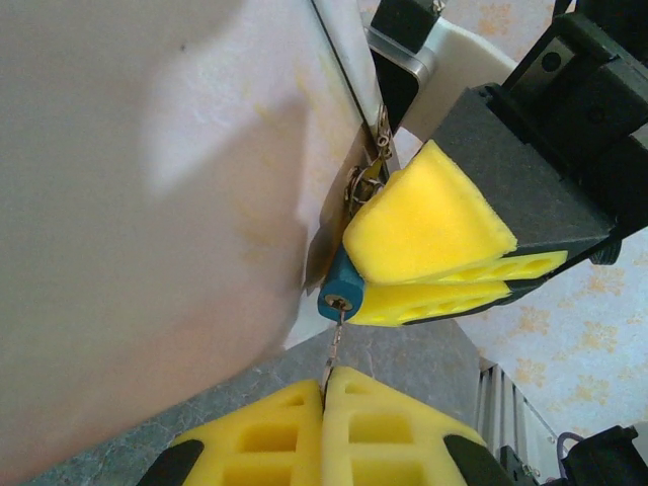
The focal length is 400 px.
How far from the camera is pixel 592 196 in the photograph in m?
0.122

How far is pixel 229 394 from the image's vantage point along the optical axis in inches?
10.22

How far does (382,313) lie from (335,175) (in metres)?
0.046

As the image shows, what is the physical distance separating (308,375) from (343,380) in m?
0.260

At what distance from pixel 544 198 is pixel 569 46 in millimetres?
54

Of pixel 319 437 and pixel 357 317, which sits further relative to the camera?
pixel 357 317

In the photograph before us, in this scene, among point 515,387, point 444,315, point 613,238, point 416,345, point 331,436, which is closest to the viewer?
point 331,436

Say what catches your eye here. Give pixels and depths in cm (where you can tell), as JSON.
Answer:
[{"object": "thin metallic key", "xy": [336, 341]}, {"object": "teal padlock", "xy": [342, 290], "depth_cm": 10.1}]

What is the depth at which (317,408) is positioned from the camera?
74mm

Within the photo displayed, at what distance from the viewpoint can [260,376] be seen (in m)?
0.290

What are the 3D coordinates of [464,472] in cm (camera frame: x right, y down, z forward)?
(2.0, 3.1, 5.4)

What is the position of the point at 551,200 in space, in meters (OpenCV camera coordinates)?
(0.063, -0.012, 0.108)

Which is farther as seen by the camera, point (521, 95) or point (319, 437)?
point (521, 95)

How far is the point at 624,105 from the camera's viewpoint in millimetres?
111

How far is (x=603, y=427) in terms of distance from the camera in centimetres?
65.4

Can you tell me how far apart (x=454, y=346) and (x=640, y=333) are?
11.60 inches

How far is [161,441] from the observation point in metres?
0.210

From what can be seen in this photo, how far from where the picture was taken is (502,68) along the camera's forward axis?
154 mm
